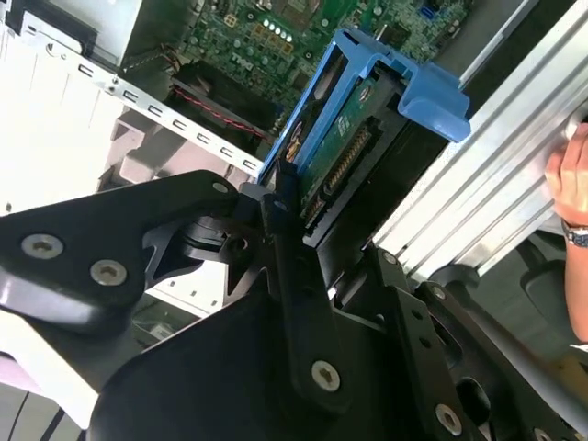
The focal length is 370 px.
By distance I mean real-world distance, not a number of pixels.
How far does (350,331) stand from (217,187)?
58 millimetres

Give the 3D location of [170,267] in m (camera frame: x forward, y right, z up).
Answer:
(0.102, -0.034, -0.014)

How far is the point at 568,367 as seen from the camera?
1803mm

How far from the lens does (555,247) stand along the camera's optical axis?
2.788 feet

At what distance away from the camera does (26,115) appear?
49.0 centimetres

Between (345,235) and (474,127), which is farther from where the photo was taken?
(474,127)

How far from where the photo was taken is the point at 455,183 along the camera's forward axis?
19.82 inches

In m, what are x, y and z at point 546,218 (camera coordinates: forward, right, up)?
(0.524, 0.369, 0.001)

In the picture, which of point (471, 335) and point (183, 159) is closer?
point (471, 335)

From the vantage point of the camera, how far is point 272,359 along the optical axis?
70 millimetres

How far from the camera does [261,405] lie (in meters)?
0.06

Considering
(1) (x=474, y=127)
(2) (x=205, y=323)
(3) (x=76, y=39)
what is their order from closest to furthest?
(2) (x=205, y=323), (3) (x=76, y=39), (1) (x=474, y=127)

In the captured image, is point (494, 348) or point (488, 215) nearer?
point (494, 348)

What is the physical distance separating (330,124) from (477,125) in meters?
0.40

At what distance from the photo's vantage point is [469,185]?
19.84 inches

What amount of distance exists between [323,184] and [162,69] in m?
0.32

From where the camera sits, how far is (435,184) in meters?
0.51

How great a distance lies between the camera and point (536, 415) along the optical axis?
0.08 m

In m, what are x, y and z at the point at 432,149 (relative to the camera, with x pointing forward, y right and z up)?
(0.109, 0.042, 0.021)

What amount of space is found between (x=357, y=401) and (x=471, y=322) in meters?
0.06

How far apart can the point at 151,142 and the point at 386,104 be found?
34.7 centimetres

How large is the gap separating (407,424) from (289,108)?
416 mm

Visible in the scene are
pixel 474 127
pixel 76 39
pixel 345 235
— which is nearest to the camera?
pixel 345 235
